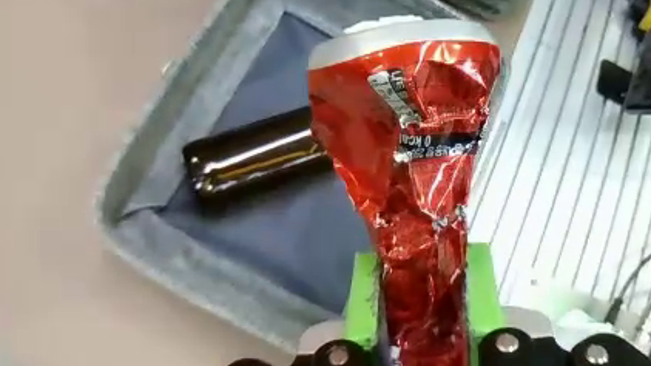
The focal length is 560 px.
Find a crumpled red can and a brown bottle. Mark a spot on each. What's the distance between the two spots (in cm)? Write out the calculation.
Crumpled red can: at (411, 133), depth ≈ 13.0 cm
Brown bottle: at (255, 155), depth ≈ 39.1 cm
Offset in the image plane ≈ 11.1 cm
Depth offset = 39.1 - 13.0 = 26.1 cm
Distance = sqrt(offset in the image plane^2 + depth offset^2) = sqrt(11.1^2 + 26.1^2) = 28.4 cm
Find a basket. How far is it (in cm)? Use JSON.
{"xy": [178, 149], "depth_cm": 41.3}
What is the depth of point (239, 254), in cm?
40.9
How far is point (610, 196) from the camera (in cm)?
68.4
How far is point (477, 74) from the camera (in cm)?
13.1
